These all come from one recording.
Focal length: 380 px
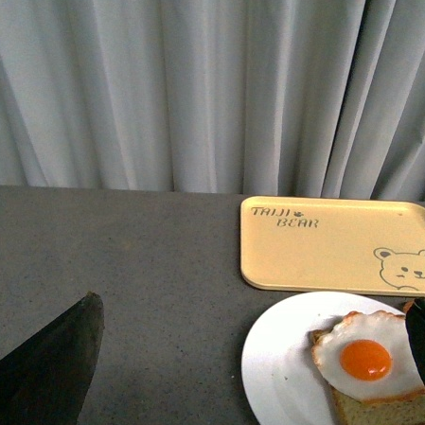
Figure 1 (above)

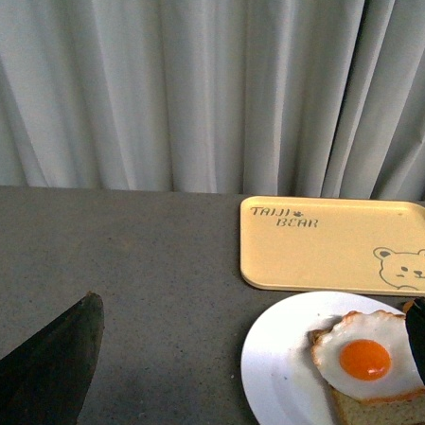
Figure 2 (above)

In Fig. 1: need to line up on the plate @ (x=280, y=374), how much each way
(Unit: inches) Right by 2.0in and down by 9.1in.
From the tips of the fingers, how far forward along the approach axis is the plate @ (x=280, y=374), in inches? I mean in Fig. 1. 6.4in.
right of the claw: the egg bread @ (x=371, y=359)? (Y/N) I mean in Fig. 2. Y.
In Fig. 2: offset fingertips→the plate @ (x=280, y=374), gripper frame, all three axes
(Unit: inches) Right by 2.0in, down by 9.1in and forward by 6.5in.
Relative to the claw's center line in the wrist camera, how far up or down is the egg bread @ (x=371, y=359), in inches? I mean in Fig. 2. Down by 8.0in.
